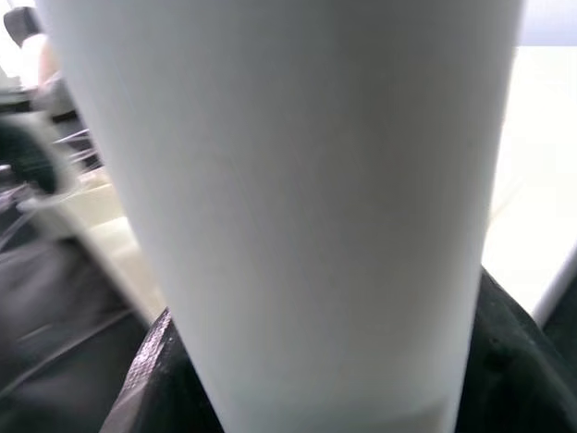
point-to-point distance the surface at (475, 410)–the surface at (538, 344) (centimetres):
1.5
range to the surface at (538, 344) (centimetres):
5.9
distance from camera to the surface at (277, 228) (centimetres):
5.1
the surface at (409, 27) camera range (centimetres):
4.1
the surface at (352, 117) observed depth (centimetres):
4.5
